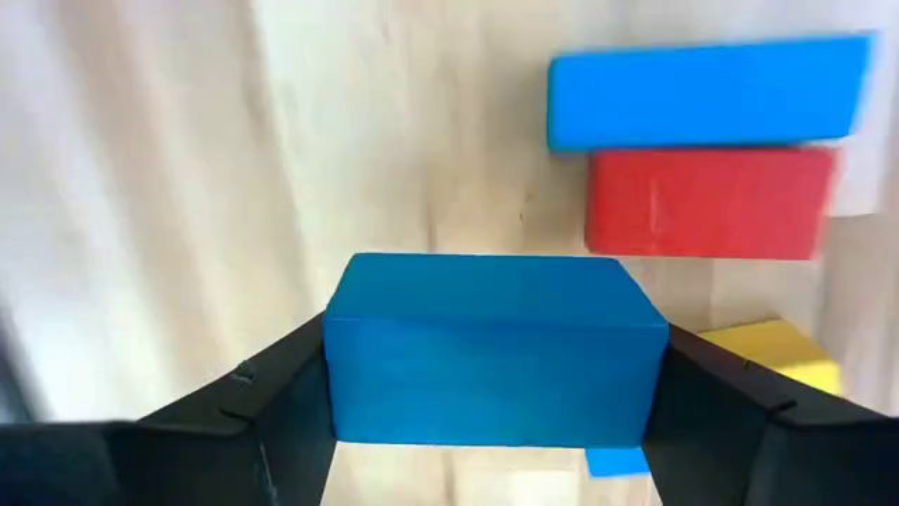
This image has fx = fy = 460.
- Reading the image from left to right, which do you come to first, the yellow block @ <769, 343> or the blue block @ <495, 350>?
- The blue block
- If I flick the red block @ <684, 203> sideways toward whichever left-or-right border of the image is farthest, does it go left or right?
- Left
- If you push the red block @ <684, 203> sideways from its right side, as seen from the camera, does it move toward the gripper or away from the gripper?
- Toward the gripper
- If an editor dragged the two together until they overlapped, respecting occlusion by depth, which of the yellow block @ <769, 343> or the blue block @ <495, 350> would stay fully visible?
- The blue block
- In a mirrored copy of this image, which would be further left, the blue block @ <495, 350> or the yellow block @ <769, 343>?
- The yellow block
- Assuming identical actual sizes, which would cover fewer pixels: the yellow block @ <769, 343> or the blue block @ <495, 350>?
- The yellow block
